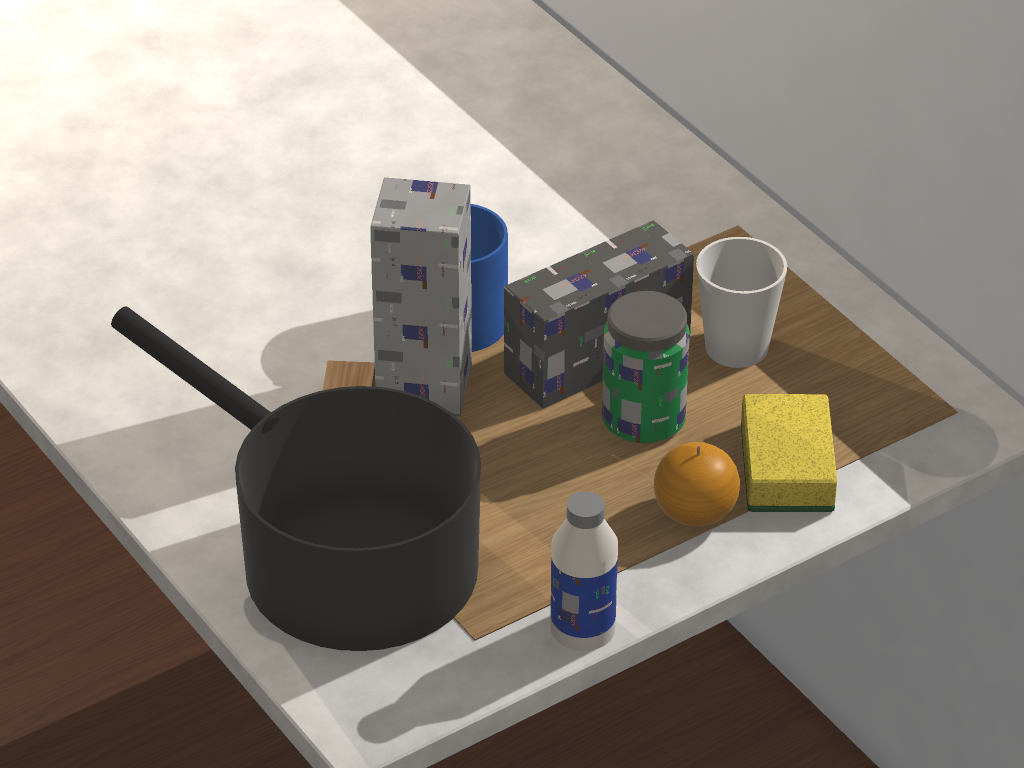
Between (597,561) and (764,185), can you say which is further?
(764,185)

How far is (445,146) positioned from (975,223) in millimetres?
517

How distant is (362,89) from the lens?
3281 mm

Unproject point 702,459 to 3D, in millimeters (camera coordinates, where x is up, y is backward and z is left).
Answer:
(-63, -2762, -159)

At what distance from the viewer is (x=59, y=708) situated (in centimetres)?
372.8

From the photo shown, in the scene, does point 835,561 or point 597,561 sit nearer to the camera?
point 597,561

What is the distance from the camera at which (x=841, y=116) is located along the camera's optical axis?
3240mm

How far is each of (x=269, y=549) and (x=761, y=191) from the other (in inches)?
29.12

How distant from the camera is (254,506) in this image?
2755 mm

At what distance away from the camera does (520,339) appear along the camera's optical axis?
289.6 cm

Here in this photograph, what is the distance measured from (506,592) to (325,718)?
0.202 metres

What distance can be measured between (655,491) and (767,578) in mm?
120

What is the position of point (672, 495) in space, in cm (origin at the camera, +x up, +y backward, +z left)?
(-9.3, -276.1, -13.4)

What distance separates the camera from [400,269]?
2.805 metres

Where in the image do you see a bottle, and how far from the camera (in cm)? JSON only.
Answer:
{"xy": [584, 576], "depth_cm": 263.2}

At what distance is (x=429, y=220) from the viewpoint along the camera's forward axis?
2.785 m

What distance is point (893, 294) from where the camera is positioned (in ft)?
10.761

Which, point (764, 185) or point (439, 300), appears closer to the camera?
point (439, 300)
